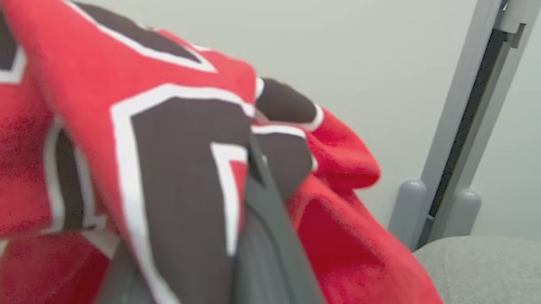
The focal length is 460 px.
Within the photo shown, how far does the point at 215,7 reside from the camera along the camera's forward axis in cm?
63.4

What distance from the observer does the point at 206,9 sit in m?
0.637

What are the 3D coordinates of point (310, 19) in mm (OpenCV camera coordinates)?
(54, -185, 636)

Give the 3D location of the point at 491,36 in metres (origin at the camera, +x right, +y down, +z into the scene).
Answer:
(0.299, -0.158, 0.645)

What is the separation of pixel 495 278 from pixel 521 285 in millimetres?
18

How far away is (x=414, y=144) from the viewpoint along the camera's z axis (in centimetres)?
72.4

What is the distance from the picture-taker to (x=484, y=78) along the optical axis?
2.216ft

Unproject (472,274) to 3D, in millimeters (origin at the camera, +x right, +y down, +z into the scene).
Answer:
(171, 104, 430)

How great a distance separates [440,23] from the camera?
629 mm

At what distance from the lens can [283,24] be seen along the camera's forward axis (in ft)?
2.106

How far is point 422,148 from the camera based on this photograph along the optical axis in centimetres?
72.7

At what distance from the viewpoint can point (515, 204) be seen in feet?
2.509

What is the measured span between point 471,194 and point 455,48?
23.8 centimetres

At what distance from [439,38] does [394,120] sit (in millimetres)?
134

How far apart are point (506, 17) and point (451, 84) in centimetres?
11.2

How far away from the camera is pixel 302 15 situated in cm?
63.3
